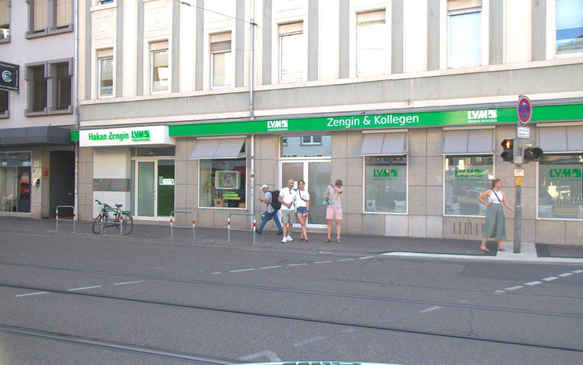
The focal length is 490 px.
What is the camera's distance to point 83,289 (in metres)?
7.71

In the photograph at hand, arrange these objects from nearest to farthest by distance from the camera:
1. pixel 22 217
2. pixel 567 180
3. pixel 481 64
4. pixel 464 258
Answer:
1. pixel 464 258
2. pixel 567 180
3. pixel 481 64
4. pixel 22 217

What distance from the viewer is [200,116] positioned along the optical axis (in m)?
18.7

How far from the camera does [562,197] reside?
1368cm

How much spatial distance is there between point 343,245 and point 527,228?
17.2ft

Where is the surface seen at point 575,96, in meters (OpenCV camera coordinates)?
(7.71, -2.18, 13.54)

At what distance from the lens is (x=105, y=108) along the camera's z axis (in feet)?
68.1

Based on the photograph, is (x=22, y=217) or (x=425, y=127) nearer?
(x=425, y=127)

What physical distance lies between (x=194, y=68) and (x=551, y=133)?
12.6 metres

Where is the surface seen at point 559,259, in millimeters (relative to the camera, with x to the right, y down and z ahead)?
(6147, 1773, 11443)

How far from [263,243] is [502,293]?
825cm

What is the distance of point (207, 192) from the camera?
1875 cm

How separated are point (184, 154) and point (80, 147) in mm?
4793

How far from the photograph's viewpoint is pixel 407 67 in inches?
609

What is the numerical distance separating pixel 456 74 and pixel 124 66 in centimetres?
1329

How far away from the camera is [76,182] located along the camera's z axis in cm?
2112

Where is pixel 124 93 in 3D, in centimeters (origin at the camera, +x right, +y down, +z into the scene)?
(-714, -341, 2033)

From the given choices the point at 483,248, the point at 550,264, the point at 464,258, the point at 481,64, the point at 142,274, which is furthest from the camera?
the point at 481,64

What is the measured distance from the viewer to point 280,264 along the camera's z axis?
1057 cm

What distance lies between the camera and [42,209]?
22193 millimetres

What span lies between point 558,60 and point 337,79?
657 centimetres

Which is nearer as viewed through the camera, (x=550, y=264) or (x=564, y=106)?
(x=550, y=264)

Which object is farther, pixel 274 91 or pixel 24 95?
pixel 24 95
